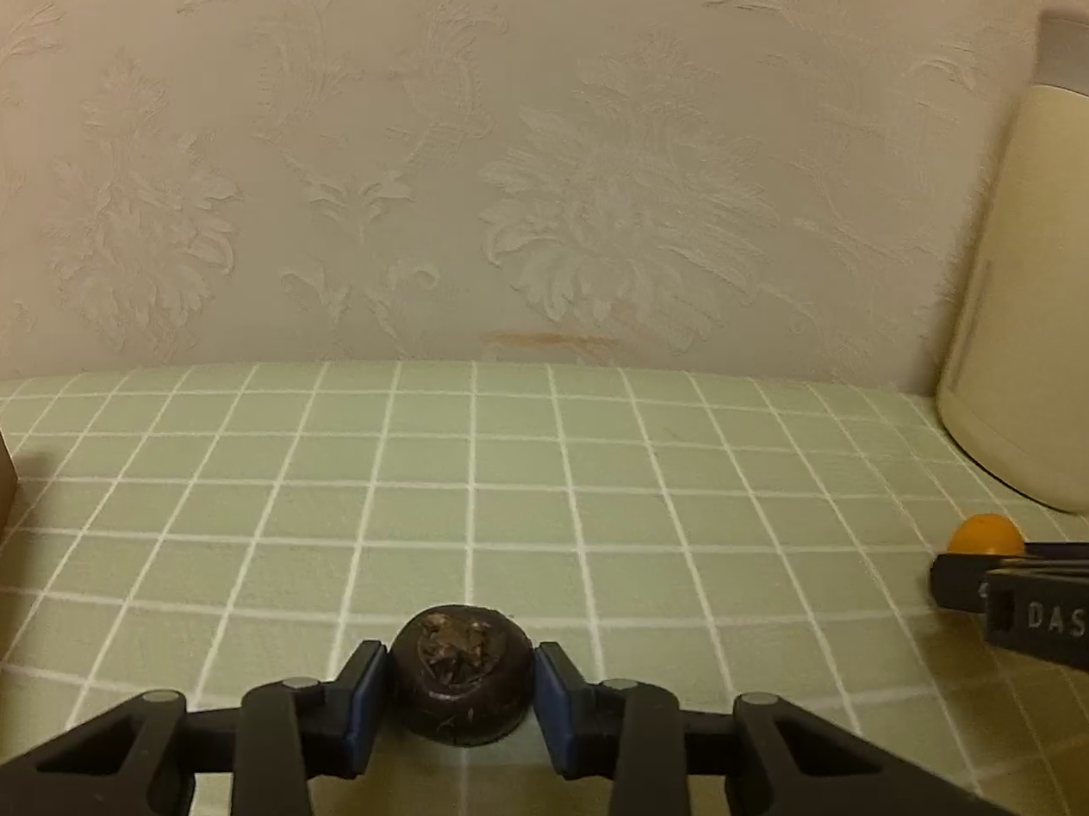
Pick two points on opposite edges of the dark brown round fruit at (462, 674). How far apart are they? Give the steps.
Real size ≈ 3.3 cm
Edge pixels: (462, 605), (462, 746)
Size in pixels = 746 - 605 = 141 px
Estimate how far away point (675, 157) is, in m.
0.278
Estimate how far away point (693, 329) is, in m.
0.333
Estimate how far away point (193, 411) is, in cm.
28.2
